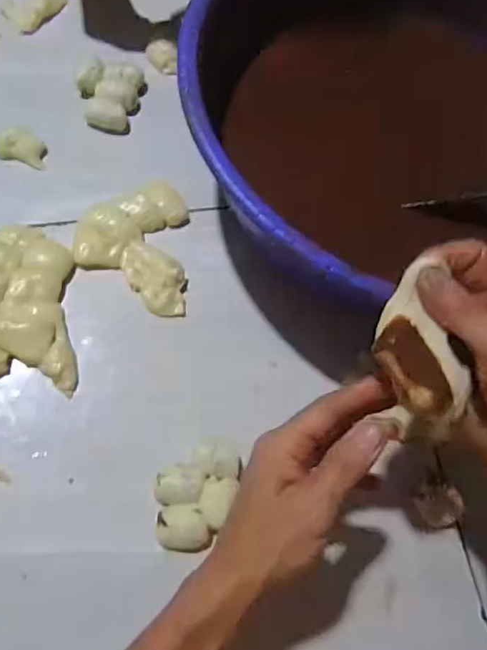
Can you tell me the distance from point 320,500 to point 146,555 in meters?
0.21

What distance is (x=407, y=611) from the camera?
43.7cm

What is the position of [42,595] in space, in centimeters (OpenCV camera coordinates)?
(-16.2, 21.4, 38.6)

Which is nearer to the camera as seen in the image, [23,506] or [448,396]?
[448,396]

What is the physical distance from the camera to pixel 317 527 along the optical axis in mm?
282

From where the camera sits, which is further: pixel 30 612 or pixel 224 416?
pixel 224 416

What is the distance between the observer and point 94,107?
504 millimetres

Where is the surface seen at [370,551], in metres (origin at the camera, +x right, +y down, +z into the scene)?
(0.097, 0.185, 0.446)

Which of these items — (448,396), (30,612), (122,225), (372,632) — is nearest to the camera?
(448,396)

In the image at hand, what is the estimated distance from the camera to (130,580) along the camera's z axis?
411 mm

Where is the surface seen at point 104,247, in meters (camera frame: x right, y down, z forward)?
(-0.141, -0.076, 0.480)

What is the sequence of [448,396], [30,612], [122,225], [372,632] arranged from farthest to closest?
1. [122,225]
2. [372,632]
3. [30,612]
4. [448,396]

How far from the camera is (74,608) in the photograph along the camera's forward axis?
39.2 cm

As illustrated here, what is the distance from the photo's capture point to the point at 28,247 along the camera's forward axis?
45.8 cm

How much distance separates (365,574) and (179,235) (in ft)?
1.12

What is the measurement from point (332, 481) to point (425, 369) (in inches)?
3.08

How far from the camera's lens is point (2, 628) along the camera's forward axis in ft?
1.21

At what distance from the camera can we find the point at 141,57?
1.842ft

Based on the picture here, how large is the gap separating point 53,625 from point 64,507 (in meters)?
0.09

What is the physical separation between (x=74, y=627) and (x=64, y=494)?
0.325ft

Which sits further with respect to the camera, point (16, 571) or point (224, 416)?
point (224, 416)

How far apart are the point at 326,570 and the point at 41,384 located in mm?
286

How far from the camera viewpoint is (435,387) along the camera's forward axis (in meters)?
0.29
